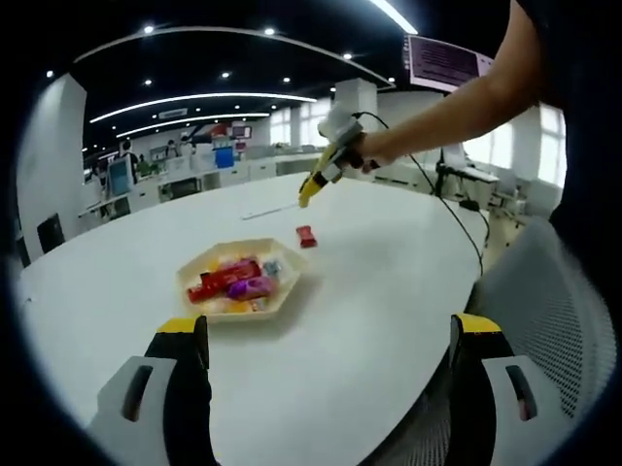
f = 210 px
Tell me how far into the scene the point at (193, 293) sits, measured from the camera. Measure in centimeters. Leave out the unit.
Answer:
25.1
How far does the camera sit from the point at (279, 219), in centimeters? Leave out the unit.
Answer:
58.0
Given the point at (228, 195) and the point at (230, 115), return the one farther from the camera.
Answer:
point at (230, 115)
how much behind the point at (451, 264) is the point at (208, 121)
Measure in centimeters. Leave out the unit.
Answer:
508.5
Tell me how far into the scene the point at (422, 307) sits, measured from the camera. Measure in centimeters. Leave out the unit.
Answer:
26.1
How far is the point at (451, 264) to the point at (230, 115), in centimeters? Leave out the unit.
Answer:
729.0
